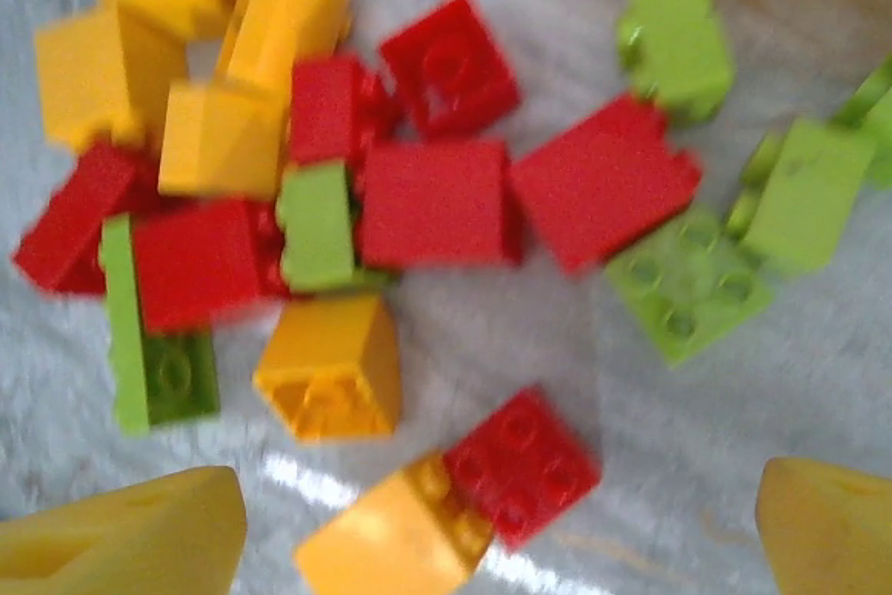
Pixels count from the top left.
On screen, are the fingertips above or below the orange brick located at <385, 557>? above
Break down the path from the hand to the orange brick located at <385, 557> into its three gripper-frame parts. left: 2.8 centimeters, down: 5.8 centimeters, forward: 3.5 centimeters
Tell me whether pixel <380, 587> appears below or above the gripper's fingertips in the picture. below
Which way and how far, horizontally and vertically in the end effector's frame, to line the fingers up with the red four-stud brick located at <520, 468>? right: 0.6 centimeters, down: 4.3 centimeters
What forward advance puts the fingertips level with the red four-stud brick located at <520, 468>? 5.0 centimeters
